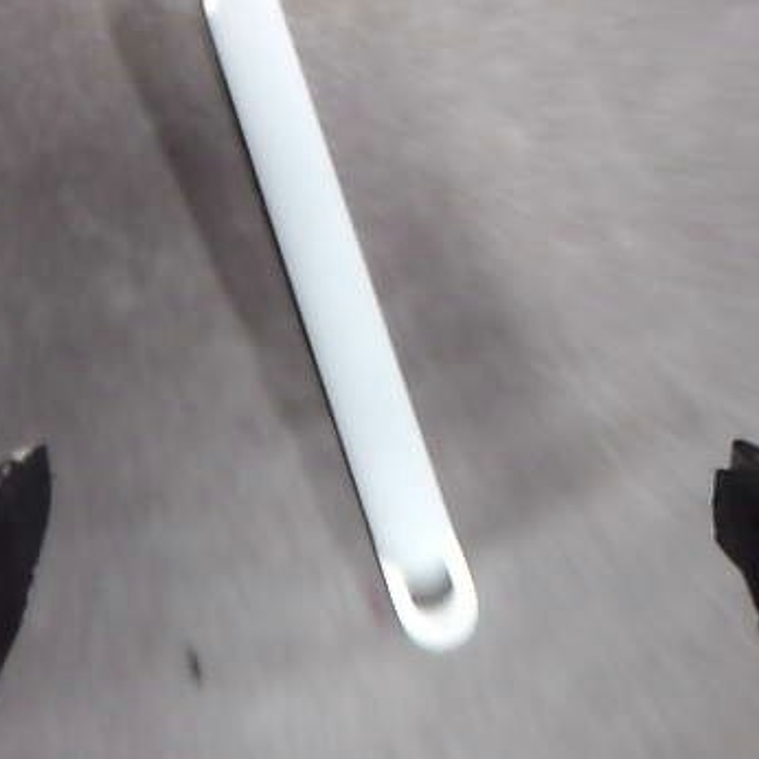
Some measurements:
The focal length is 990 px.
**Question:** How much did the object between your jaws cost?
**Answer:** I can't tell its price from the photo.

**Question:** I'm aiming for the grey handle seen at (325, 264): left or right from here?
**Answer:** left

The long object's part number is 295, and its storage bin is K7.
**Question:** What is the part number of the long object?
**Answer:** Part number 295.

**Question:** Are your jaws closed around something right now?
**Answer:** No, your jaws are open with nothing held between them.

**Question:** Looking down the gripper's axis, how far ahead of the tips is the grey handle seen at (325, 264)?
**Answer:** roughly 0.108 m

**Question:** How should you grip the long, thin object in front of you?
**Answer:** Close the jaws across its narrow width.

